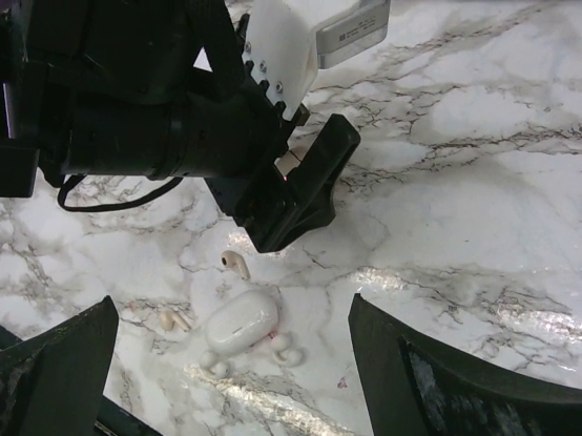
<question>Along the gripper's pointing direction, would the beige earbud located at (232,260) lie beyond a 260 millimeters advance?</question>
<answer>nope</answer>
